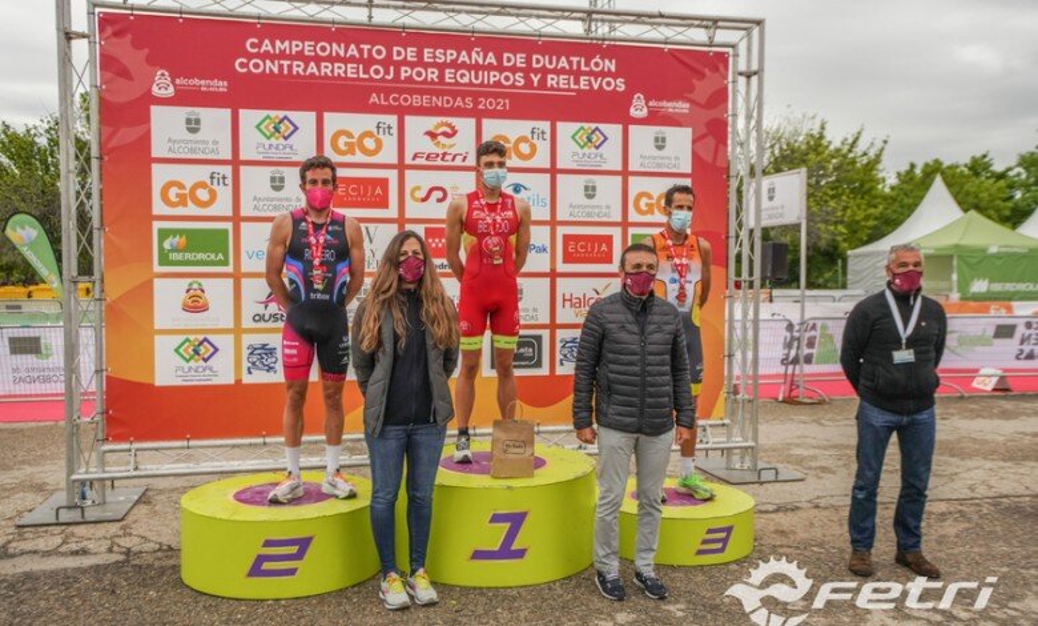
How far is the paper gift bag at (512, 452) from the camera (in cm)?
477.0
